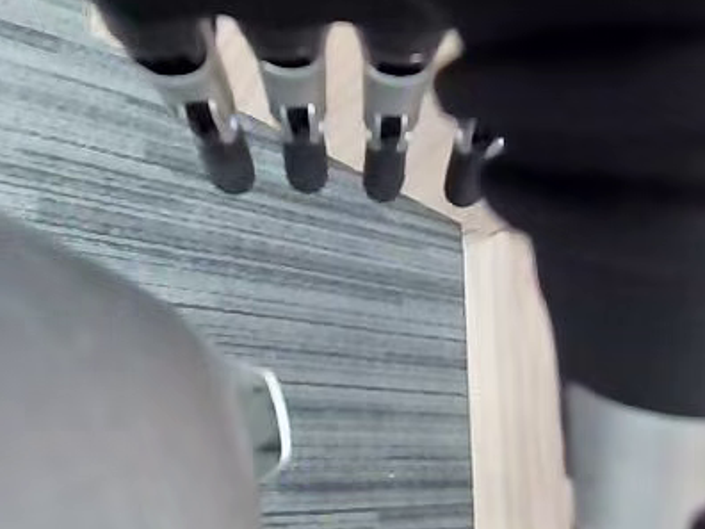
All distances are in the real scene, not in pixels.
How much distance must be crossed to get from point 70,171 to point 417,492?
17.09 inches

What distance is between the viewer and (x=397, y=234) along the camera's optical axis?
605 millimetres

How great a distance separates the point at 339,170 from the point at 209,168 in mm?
441

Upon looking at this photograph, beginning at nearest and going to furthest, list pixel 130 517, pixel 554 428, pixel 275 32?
pixel 130 517, pixel 275 32, pixel 554 428

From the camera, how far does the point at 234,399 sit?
10.4 cm

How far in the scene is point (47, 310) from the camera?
0.230ft

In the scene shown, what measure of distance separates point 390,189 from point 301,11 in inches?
3.58

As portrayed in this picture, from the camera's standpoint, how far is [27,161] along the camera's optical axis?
0.465 m

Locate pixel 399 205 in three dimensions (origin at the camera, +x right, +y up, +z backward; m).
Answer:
(0.055, 0.067, -0.618)

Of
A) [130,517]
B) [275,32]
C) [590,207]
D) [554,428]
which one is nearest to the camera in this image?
[590,207]

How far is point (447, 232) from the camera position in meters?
0.639

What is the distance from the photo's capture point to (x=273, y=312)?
0.517 m

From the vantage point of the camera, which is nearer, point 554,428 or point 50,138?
point 50,138

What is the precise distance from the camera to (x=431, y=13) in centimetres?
5.8

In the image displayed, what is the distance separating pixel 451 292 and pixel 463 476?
0.664 feet

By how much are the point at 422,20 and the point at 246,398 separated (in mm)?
89

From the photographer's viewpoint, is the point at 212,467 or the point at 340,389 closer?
the point at 212,467

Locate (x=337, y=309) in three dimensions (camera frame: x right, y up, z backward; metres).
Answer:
(-0.015, -0.045, -0.547)

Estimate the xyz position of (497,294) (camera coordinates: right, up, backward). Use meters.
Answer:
(0.159, -0.033, -0.580)

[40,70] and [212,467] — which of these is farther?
[40,70]

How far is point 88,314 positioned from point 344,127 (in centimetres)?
42.6

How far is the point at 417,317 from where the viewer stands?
1.920 ft

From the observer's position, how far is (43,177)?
0.466m
